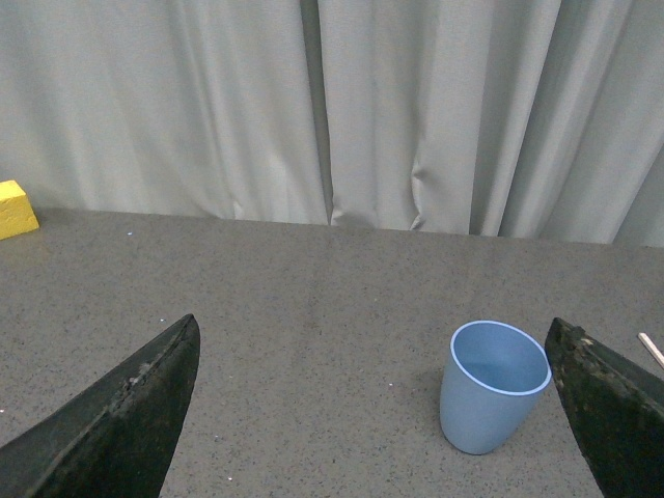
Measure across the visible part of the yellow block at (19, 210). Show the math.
Actual span: about 7.5 cm
Edge pixels: (19, 185), (19, 234)
Span in pixels = 234 - 185 = 49 px
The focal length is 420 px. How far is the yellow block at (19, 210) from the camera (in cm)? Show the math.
Distance from the camera = focal length * actual span / span in pixels = 420 * 7.5 / 49 = 64.3 cm
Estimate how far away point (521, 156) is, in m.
0.645
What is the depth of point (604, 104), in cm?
60.8
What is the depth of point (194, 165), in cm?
64.6
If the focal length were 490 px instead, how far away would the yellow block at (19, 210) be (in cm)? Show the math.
Distance from the camera = focal length * actual span / span in pixels = 490 * 7.5 / 49 = 75.0 cm
